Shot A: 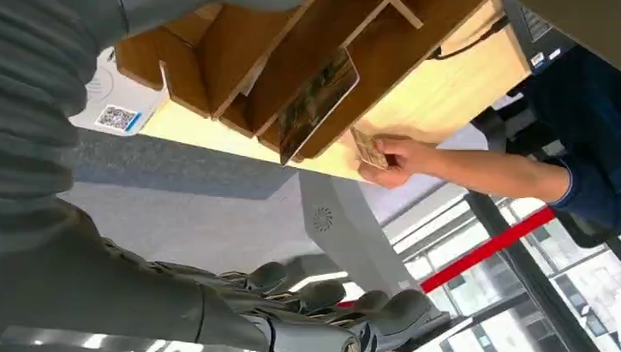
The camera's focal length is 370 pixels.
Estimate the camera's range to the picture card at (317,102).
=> 0.6 feet
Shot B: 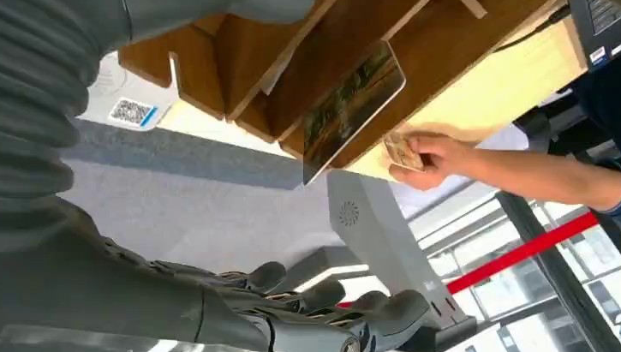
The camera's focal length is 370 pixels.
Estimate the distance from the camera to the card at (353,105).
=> 0.4 feet
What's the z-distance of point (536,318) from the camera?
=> 10.0 feet
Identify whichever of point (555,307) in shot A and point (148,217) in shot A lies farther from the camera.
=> point (555,307) in shot A
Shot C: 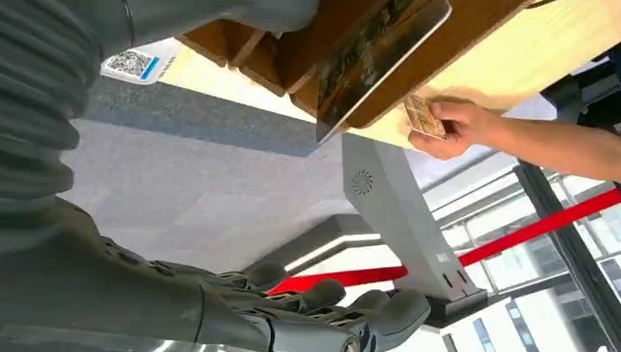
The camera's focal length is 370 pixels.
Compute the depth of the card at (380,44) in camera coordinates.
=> 0.4 feet
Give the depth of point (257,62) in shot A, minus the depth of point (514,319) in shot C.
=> -10.0 feet
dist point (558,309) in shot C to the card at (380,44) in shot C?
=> 12.2 feet
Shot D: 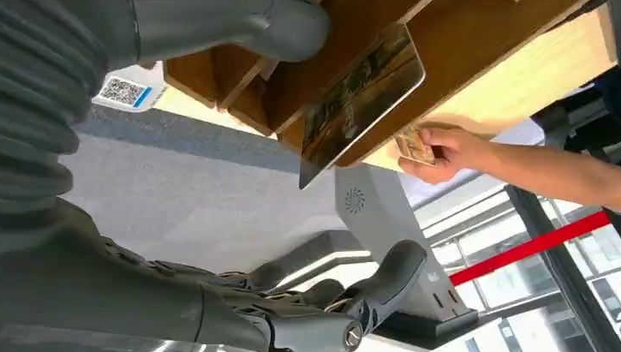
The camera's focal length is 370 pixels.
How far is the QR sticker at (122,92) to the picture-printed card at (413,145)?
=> 1.1 feet
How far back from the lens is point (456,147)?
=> 1.6 feet
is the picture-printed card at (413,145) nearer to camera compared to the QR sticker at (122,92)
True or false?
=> false
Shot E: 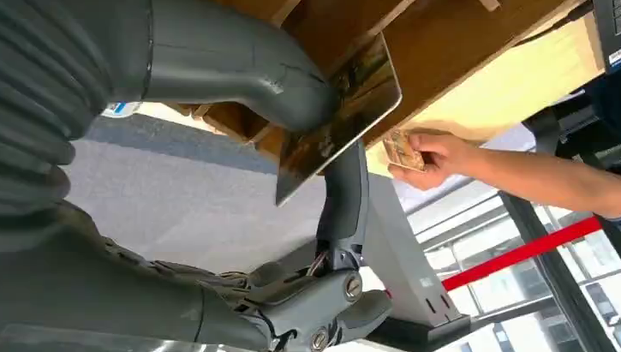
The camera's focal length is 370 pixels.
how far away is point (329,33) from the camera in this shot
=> 0.4 feet
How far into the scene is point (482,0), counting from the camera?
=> 0.4 feet
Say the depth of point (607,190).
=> 1.8 feet
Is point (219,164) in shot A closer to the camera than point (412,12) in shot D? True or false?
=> false
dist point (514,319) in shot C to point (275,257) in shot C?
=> 7.6 feet
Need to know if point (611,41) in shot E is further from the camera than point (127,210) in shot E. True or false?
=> false
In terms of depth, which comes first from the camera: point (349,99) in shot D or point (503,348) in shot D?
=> point (349,99) in shot D
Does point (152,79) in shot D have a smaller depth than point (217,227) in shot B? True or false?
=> true
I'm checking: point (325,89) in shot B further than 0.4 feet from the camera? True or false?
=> true
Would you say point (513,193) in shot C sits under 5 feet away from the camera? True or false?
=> false
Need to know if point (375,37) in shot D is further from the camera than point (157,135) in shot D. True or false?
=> false
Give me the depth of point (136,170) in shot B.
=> 5.3 feet
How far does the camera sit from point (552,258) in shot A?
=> 11.1 feet
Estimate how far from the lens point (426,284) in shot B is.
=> 3.9 feet
